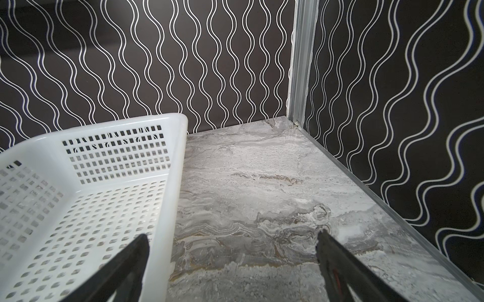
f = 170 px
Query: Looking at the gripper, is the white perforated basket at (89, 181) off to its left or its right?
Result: left
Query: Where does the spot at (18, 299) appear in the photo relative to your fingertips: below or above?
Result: below
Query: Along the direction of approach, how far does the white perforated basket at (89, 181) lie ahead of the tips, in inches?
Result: 7.3 inches
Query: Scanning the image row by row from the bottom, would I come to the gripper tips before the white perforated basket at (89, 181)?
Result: yes
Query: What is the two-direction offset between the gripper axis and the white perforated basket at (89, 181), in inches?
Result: 10.0 inches to the left, 4.0 inches down
